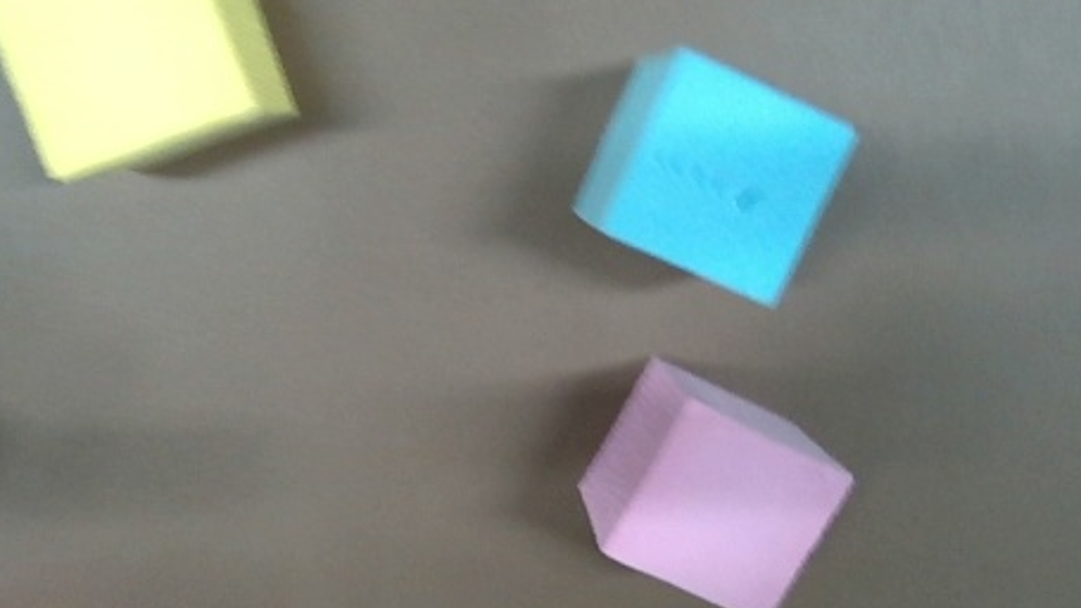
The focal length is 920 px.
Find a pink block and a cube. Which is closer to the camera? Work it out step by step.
Pink block: pixel (711, 492), depth ≈ 30.1 cm
Cube: pixel (129, 34), depth ≈ 26.1 cm
Comparison: 26.1 < 30.1
Closer: cube
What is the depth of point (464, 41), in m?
0.323
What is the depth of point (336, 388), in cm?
34.7
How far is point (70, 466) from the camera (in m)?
0.349
